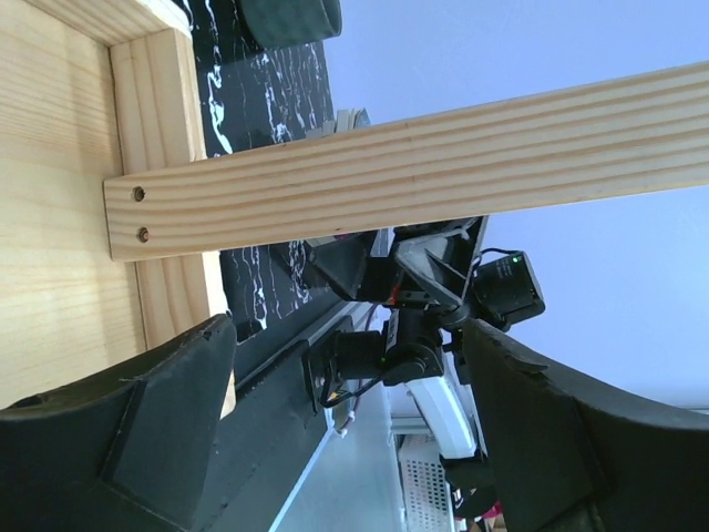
How far off is the surface at (89, 169) from whoever took this picture? Tell me briefly.
228 mm, roughly.
If I'm looking through this camera, how far away is the surface at (394, 187)? Tell me briefly.
That's 196 mm.
the depth at the surface at (242, 233)? Tell me briefly.
That's 218 mm.
From the camera's viewpoint, is the surface at (88, 319) closer in than the surface at (656, 399)?
Yes.
Could you estimate how far the surface at (76, 345) is from the camera? Tell me briefly.
Approximately 209 mm.
